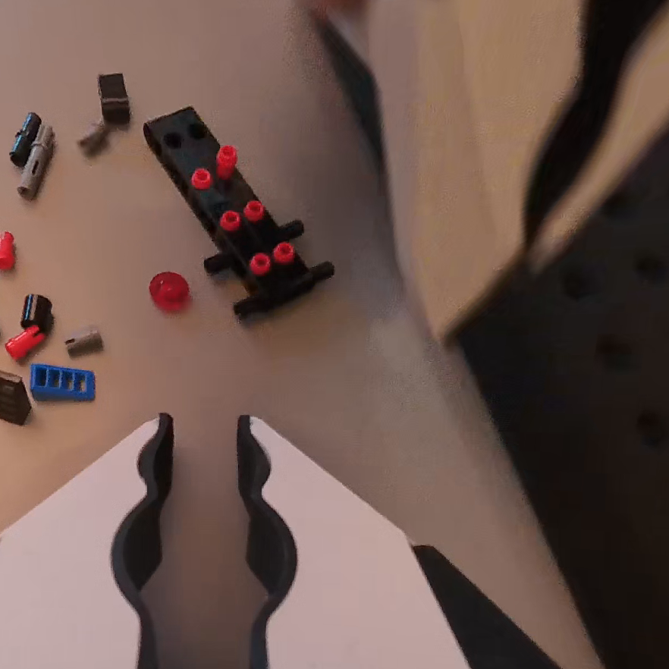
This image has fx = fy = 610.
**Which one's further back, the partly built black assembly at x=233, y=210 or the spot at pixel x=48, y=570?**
Looks like the partly built black assembly at x=233, y=210.

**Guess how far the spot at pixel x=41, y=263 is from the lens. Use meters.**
0.170 meters or so.

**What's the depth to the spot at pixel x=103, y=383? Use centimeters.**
Close to 15.7 centimeters.

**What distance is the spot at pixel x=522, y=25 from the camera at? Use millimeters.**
It's about 94 millimeters away.

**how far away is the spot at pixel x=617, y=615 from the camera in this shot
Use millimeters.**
Estimated at 156 millimeters.

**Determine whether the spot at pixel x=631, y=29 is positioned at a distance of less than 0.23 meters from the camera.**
Yes.

